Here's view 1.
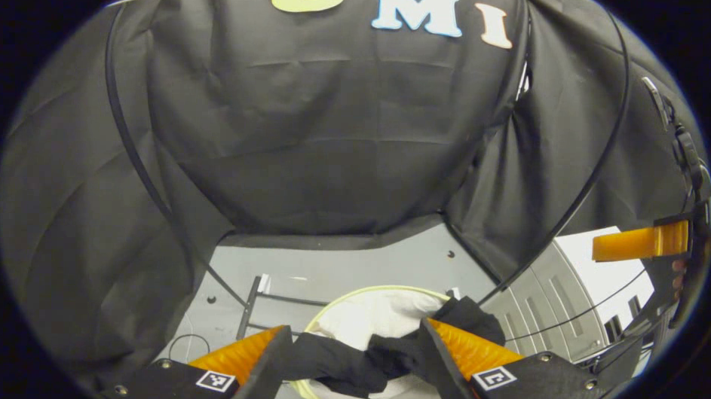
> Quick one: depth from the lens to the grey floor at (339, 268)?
1152 mm.
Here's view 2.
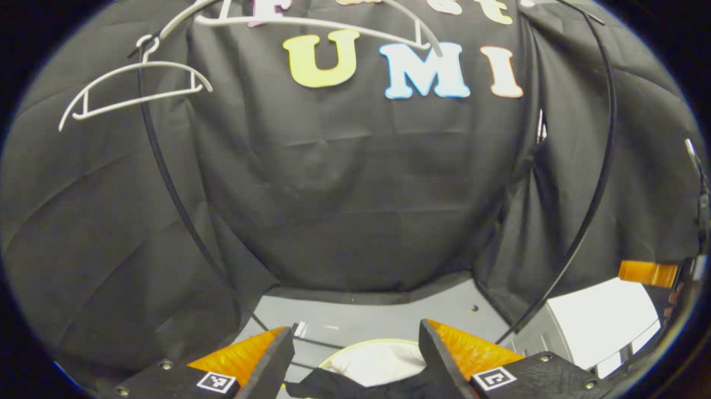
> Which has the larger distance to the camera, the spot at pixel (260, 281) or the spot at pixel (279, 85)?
The spot at pixel (260, 281).
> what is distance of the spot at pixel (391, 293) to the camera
1349 mm.
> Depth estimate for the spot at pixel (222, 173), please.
1009 mm.
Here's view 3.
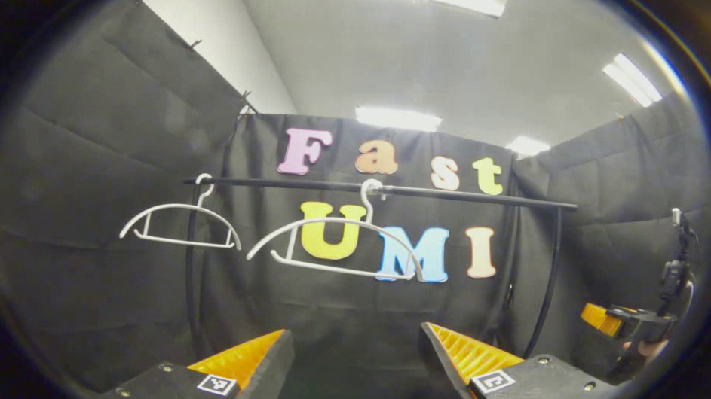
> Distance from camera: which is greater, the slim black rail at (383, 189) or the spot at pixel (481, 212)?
The spot at pixel (481, 212).
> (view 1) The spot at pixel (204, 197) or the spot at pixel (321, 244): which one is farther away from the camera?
The spot at pixel (321, 244).
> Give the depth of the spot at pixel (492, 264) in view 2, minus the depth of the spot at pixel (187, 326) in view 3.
400 mm.
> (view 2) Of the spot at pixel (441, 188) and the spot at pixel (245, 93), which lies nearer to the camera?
The spot at pixel (245, 93).
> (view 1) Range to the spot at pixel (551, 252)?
530 mm.
